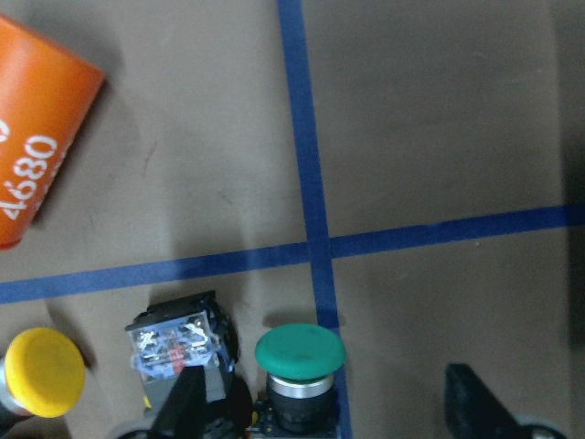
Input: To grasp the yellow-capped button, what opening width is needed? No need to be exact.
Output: 4cm
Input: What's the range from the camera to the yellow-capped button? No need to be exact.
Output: 18cm
